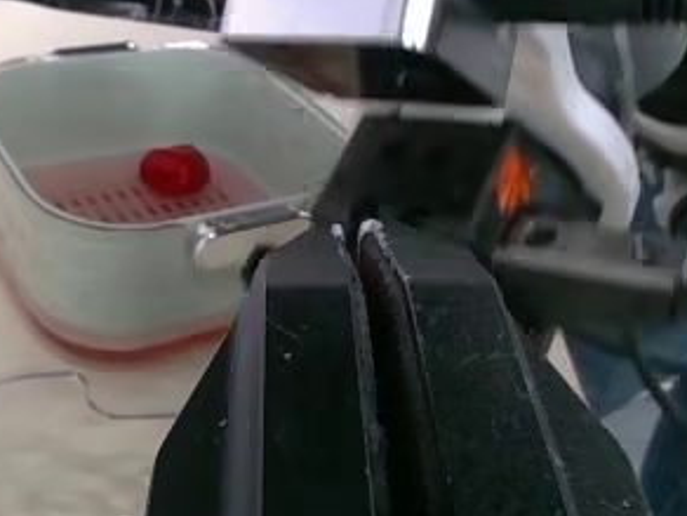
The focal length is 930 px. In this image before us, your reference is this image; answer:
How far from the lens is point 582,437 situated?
2.66 inches

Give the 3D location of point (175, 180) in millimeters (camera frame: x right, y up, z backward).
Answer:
(-83, 39, -451)

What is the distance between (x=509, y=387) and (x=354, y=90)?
11.6 cm

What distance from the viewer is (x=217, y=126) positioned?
0.48 metres

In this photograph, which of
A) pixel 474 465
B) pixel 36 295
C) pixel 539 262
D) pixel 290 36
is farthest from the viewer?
pixel 36 295

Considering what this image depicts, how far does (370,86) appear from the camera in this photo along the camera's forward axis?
16.5cm

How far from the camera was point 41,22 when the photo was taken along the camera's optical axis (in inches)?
24.99

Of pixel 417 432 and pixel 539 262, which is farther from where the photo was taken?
pixel 539 262

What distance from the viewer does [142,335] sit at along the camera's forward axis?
1.198ft

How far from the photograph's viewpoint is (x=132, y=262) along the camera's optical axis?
0.34m

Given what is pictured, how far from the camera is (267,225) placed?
14.04 inches

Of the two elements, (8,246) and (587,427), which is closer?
(587,427)

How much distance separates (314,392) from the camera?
0.215 ft

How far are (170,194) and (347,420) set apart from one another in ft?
1.32

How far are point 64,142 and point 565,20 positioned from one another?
361 millimetres

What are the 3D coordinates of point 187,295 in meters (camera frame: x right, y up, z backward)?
(-0.062, -0.014, -0.365)

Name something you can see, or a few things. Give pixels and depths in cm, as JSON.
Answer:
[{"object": "pink colander", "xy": [78, 187], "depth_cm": 44.5}]
